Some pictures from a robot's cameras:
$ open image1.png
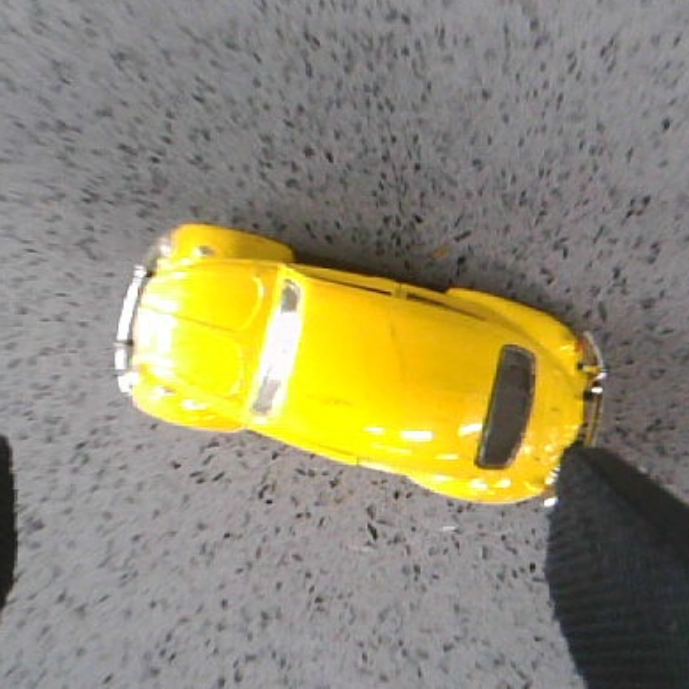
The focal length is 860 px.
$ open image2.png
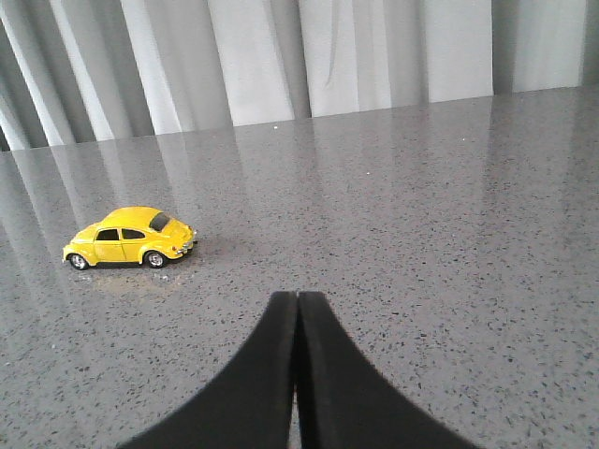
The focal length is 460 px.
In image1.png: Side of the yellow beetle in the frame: right.
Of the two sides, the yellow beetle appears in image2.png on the left.
